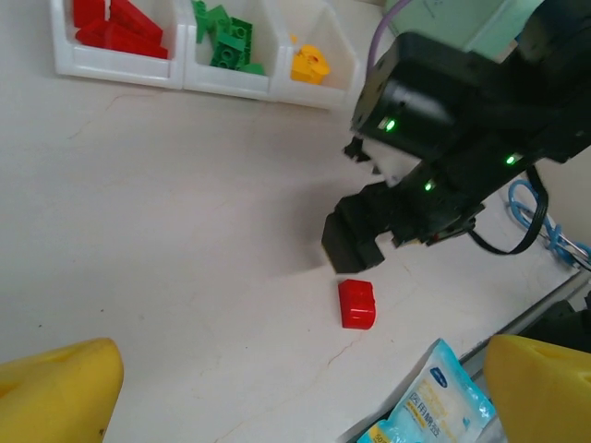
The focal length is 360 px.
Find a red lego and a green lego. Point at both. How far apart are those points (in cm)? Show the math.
Red lego: pixel (355, 293), depth ~ 37.6 cm
Green lego: pixel (204, 20), depth ~ 46.8 cm
Gap across the image ~ 38.0 cm
Depth gap = 46.8 - 37.6 = 9.2 cm
Distance = sqrt(gap across the image**2 + depth gap**2) = sqrt(38.0**2 + 9.2**2) = 39.1 cm
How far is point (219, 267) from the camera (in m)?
0.345
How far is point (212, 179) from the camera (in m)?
0.391
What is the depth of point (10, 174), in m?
0.303
